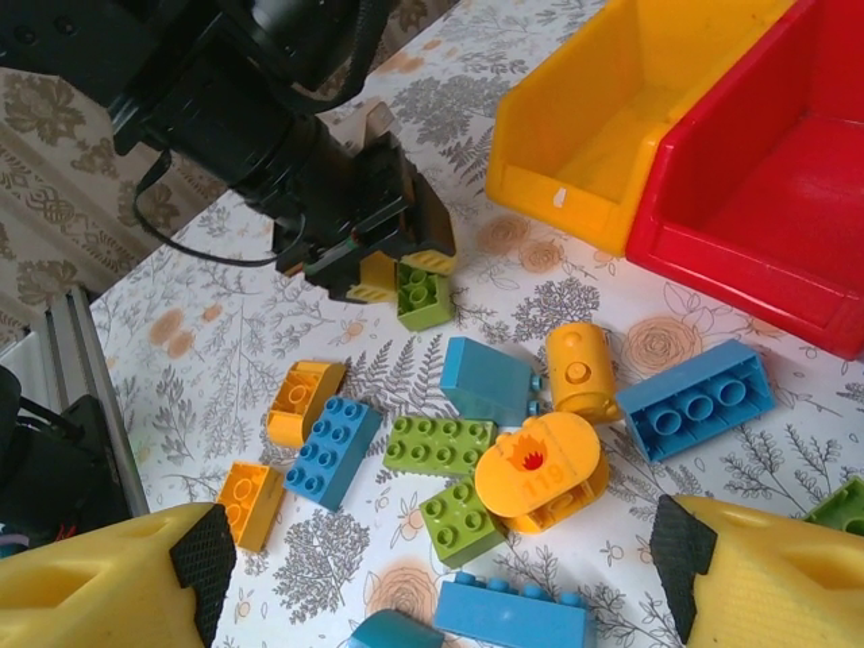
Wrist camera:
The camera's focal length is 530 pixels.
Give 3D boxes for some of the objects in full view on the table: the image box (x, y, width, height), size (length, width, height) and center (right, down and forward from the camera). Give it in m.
- blue toy brick: [617, 340, 158, 122]; [0.065, 0.027, 0.036]; [0.125, 0.038, 0.249] m
- orange toy block: [475, 412, 134, 121]; [0.061, 0.039, 0.032]; [0.055, 0.075, 0.260] m
- blue toy brick: [285, 397, 97, 115]; [0.062, 0.032, 0.023]; [-0.058, 0.079, 0.323] m
- orange toy block: [267, 360, 79, 88]; [0.060, 0.035, 0.023]; [-0.084, 0.055, 0.355] m

